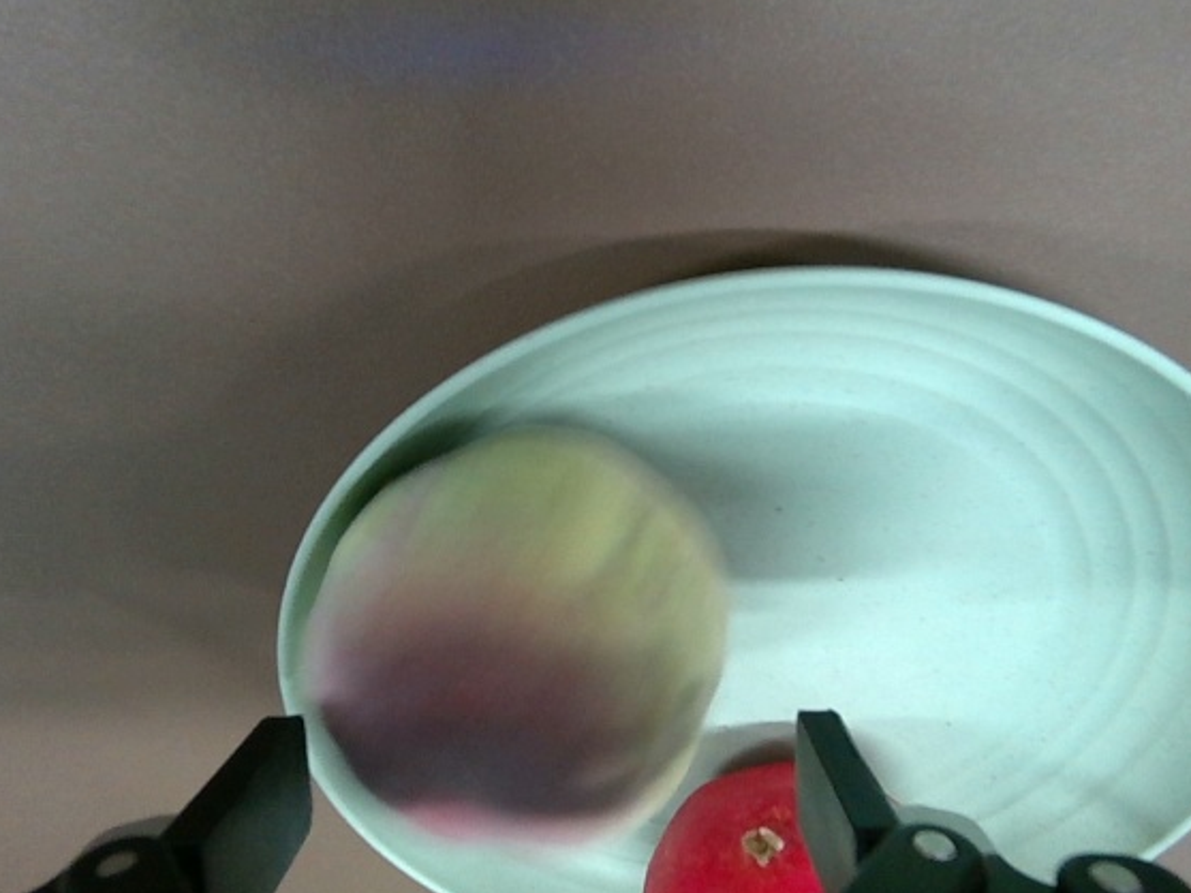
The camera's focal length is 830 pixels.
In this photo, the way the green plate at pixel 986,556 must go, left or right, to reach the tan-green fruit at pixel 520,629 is left.
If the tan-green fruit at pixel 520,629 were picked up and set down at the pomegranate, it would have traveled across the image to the right.
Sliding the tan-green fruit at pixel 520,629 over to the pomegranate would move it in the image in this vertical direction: down.
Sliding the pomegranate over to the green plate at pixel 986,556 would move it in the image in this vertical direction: up.
